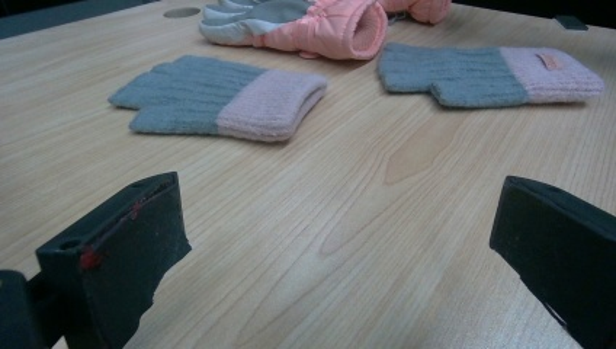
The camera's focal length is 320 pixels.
<question>Quick one: pixel (331, 176) or pixel (199, 47), which is farther out from the camera?</question>
<answer>pixel (199, 47)</answer>
<question>What distance separates pixel (238, 53) from pixel (199, 47) in centimetres? Just the number.</question>
<answer>4.9</answer>
<question>does the camera sit more than 7 cm from pixel (223, 316)
Answer yes or no.</question>
<answer>Yes.</answer>
<question>Pixel (408, 133) or pixel (224, 332), which one's closer?</question>
<answer>pixel (224, 332)</answer>
<question>What distance separates pixel (238, 53) from the camera in centimetres? Just the number.</question>
<answer>32.2</answer>
